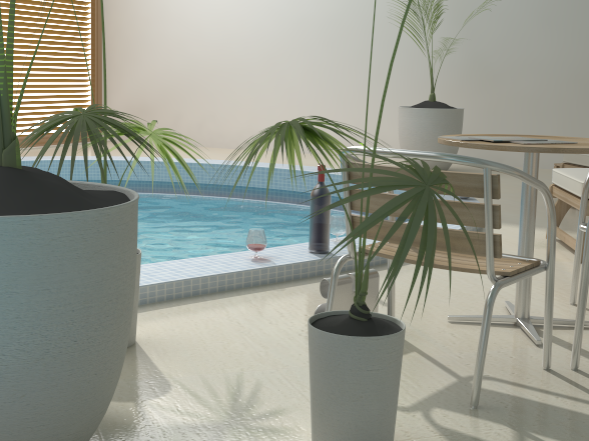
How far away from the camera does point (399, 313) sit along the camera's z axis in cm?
364

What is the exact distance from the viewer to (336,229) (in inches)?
184

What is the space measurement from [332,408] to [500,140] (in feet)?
4.72

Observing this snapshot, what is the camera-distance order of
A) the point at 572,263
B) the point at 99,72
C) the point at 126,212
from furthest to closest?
the point at 99,72, the point at 572,263, the point at 126,212

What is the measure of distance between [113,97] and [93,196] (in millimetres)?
10014

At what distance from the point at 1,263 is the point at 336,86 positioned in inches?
352

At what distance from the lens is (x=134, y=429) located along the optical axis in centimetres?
238

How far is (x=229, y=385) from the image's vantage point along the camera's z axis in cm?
274

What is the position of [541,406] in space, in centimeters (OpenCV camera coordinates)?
(72, 54, 267)

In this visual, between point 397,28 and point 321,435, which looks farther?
point 397,28

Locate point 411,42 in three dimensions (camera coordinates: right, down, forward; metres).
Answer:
(1.32, -2.02, 10.11)

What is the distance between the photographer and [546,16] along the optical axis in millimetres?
9472

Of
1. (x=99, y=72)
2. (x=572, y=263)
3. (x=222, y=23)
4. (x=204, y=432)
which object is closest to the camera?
(x=204, y=432)

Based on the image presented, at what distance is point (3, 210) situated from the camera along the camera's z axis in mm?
1923

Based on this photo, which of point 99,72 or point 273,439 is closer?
point 273,439

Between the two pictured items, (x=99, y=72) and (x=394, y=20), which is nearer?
(x=394, y=20)

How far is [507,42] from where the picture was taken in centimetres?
967

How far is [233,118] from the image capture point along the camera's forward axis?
440 inches

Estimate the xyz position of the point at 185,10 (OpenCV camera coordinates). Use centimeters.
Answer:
(-139, -270, 1125)

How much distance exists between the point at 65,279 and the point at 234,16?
9.45m

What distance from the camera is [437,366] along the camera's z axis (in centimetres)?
300

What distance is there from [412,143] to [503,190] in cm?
151

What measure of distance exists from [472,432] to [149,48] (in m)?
9.83
